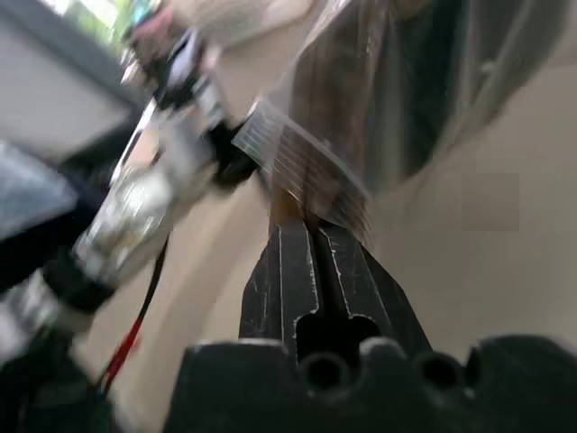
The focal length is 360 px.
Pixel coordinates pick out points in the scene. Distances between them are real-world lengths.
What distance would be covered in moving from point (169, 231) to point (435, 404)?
24.4 centimetres

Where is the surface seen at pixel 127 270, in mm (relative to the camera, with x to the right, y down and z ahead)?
(-119, 41, 272)

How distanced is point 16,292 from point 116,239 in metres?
0.091

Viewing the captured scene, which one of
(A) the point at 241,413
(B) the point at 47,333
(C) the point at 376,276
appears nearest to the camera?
(A) the point at 241,413

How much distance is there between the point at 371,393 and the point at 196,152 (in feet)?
0.709

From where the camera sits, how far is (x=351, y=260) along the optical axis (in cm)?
7.3

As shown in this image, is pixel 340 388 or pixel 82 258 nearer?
pixel 340 388

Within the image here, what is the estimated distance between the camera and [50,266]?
27.1 cm

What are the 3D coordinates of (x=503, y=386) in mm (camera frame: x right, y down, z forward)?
(33, 26, 53)

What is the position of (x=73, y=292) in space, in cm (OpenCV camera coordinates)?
(-15.9, 5.8, 26.7)

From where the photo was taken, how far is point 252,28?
540 millimetres

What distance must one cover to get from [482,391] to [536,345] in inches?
0.59

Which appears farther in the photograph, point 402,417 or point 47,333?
point 47,333

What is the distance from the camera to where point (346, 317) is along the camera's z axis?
64 mm

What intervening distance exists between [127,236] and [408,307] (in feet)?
0.772

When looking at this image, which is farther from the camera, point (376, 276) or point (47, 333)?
point (47, 333)

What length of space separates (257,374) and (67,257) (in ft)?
0.902

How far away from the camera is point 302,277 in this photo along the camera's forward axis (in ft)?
0.224

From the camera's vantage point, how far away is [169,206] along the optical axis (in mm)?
251

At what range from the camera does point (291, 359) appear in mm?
64

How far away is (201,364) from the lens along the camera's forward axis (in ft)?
0.182

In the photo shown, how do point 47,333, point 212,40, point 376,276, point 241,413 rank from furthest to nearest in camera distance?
point 212,40 > point 47,333 > point 376,276 > point 241,413

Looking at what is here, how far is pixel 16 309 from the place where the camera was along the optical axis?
0.265 m
